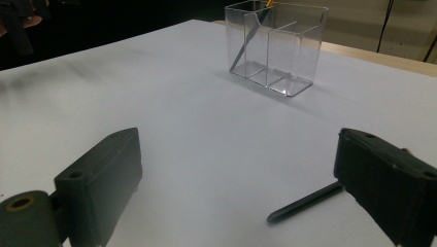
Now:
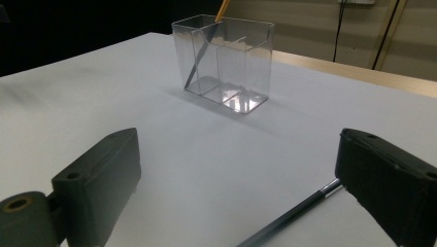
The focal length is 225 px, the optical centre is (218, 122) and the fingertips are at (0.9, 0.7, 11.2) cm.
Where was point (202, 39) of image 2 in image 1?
[254, 22]
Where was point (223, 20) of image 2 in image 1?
[274, 5]
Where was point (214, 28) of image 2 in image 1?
[265, 13]
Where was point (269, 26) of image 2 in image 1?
[323, 10]
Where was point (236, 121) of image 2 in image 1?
[280, 103]
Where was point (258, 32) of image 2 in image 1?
[309, 17]
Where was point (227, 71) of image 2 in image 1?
[275, 54]
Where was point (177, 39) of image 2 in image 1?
[228, 23]
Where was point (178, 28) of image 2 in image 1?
[232, 11]
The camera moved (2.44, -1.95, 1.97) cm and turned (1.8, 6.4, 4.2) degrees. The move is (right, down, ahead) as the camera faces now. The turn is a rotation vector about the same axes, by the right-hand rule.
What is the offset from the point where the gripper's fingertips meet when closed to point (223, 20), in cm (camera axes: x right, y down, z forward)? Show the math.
Same point in image 1: (274, 5)
Lens distortion: small, but the shift is too small to rely on once the turn is undone
Estimated depth ~ 30.9 cm
Right of the camera ~ 0.7 cm
Down from the camera ~ -14.3 cm
From the fingertips = (right, down, depth) - fingertips = (0.7, -14.3, 30.9) - (0.9, 0.7, 11.2) = (-0.2, -15.0, 19.7) cm
Would closing now pinch that exact spot? no
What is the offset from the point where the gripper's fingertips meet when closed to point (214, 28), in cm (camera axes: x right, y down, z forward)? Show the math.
Same point in image 1: (265, 13)
Lens distortion: small
Without the rotation = (265, 13) rotated by (-1.8, -6.4, -4.2) degrees = (231, 21)
Disparity in x = 231 - 214 = 17 px
Pixels from centre = 231 - 218 = 13 px
Depth = (focal length * move right - pixels from centre * move ahead) / disparity = (225 * 2.44 - 13 * 1.97) / 17 = (549 - 25.61) / 17 = 523.39 / 17 = 30.8 cm
Right of the camera ~ -0.4 cm
Down from the camera ~ -13.1 cm
From the fingertips = (right, down, depth) - fingertips = (-0.4, -13.1, 30.8) - (0.9, 0.7, 11.2) = (-1.3, -13.8, 19.6) cm
Would closing now pinch that exact spot? no
